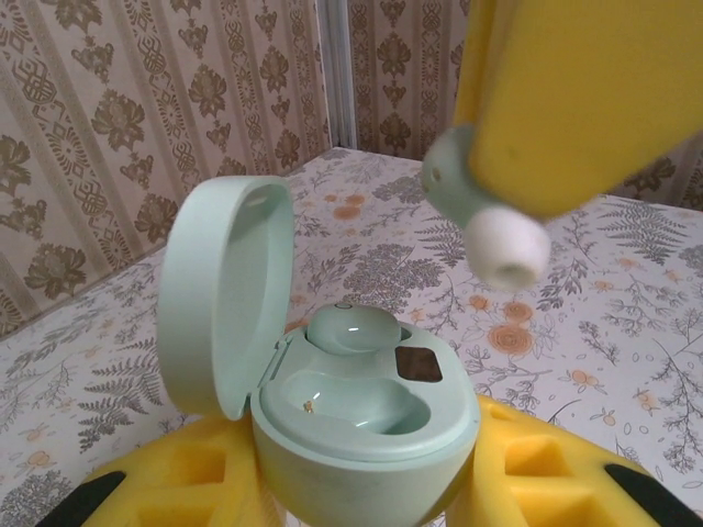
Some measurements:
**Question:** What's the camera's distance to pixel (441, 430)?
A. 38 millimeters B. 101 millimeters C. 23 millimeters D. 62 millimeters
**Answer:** D

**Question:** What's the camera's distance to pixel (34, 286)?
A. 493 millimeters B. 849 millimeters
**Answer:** A

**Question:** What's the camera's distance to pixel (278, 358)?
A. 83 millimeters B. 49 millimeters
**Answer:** A

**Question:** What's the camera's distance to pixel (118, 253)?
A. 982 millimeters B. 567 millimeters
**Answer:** B

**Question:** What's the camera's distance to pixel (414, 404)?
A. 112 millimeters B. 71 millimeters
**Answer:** B

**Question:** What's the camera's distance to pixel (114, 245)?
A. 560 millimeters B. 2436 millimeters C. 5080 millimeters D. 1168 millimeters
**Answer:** A

